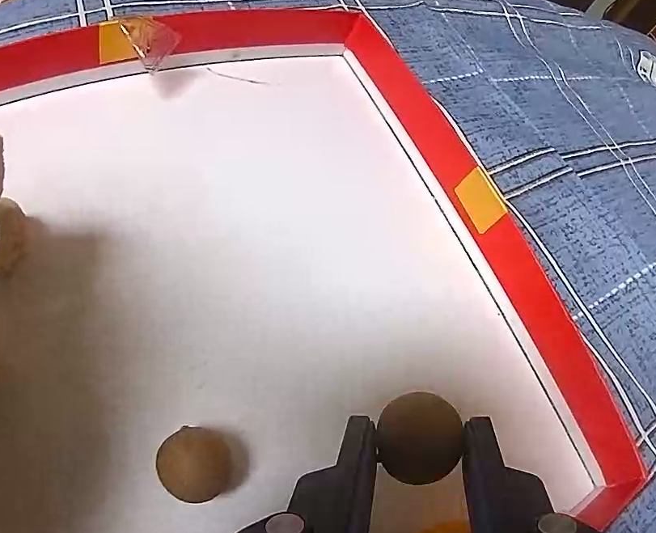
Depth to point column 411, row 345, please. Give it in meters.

The camera sees point column 411, row 345 at a depth of 0.180 meters.

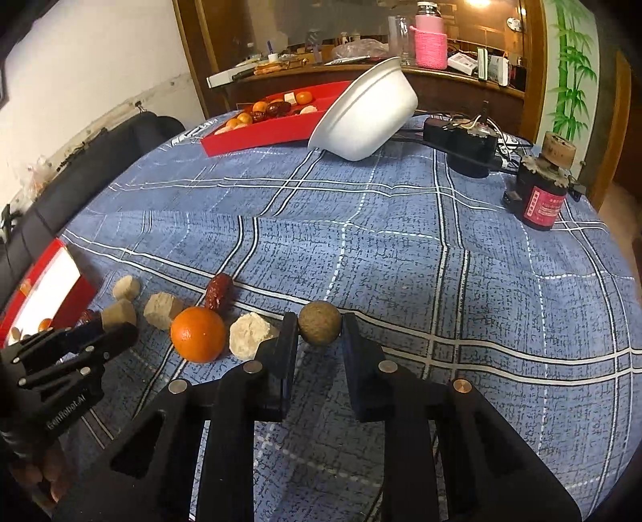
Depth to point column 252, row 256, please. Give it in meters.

The camera sees point column 252, row 256 at a depth of 0.187 meters.

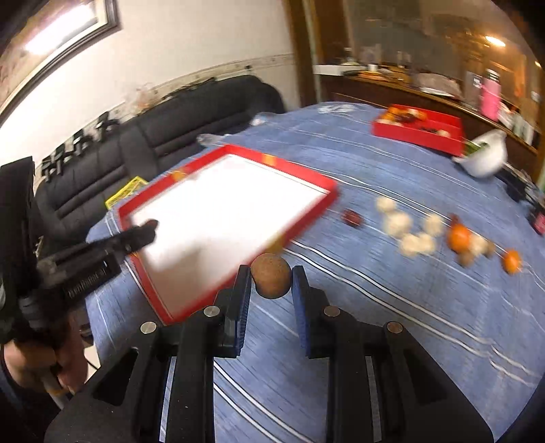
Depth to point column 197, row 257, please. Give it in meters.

The camera sees point column 197, row 257 at a depth of 0.236 meters.

